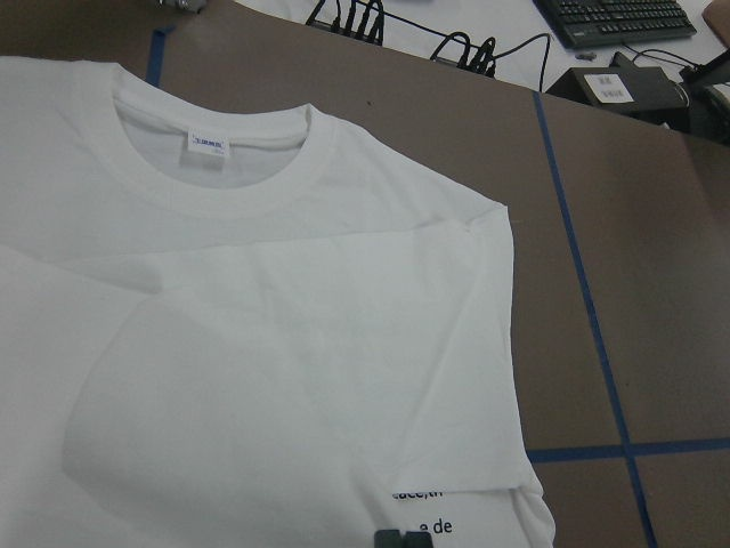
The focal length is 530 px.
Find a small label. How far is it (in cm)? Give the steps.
Location: (203, 143)
Edges: (188, 140), (228, 147)
Apparent size = √((228 - 188)² + (147 - 140)²) = 41 px
Real size ≈ 3.0 cm
Distance from the camera = focal length · real size / apparent size = 530 · 3.0 / 41 = 38.8 cm
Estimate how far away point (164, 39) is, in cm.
42.5
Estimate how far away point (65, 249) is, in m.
0.330
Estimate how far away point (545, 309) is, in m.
0.474
